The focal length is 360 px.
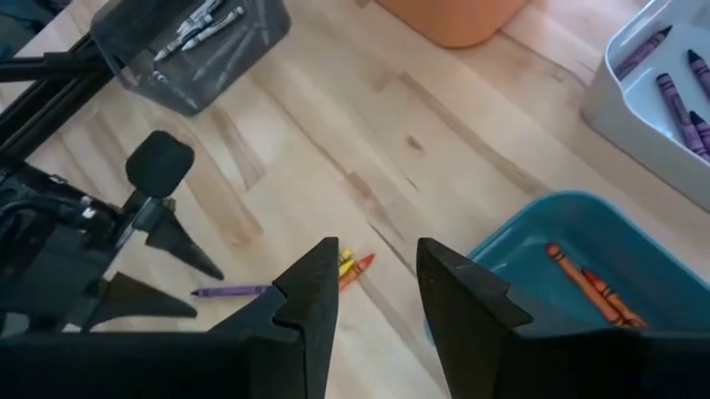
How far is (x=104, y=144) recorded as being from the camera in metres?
0.468

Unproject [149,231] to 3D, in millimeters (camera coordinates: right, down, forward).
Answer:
(-149, 25, 264)

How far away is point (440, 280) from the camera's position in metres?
0.089

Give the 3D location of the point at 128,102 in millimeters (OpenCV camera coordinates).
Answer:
(-298, -126, 476)

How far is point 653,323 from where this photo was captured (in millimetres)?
259

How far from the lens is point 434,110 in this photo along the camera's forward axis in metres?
0.356

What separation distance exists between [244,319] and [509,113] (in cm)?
33.6

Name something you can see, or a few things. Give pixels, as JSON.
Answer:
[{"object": "teal bin", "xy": [505, 249]}]

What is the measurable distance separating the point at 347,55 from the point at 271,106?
103 mm

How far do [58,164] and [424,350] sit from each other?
522 mm

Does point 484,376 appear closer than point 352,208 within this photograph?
Yes

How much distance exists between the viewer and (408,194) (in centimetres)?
34.3

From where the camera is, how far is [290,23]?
43.3 centimetres

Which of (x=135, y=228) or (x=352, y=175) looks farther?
(x=352, y=175)

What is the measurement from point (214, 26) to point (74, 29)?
0.864 ft

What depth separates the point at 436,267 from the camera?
9.2cm

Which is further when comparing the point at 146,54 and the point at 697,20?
the point at 146,54

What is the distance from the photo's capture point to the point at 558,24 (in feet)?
1.129
